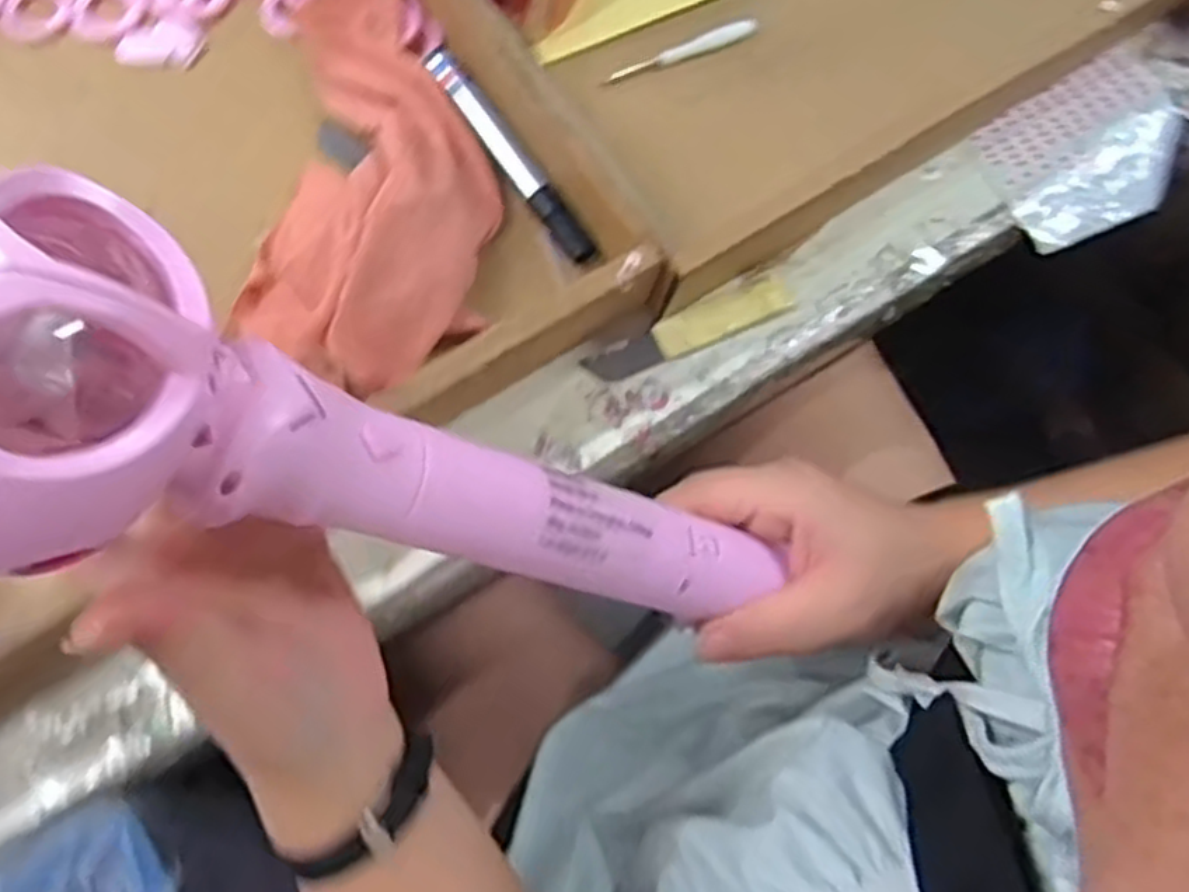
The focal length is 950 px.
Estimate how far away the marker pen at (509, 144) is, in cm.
47.3
